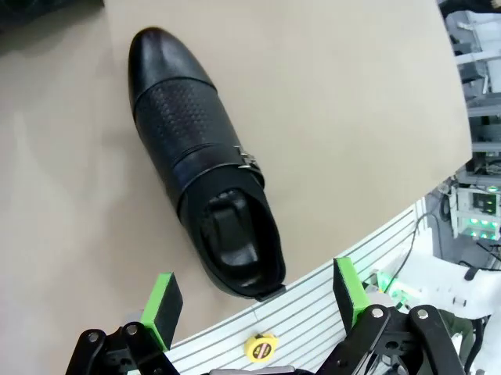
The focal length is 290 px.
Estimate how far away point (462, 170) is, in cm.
197.1
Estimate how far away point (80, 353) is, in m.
0.080
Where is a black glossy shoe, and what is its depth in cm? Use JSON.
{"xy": [213, 180], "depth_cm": 19.9}
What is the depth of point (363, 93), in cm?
37.2
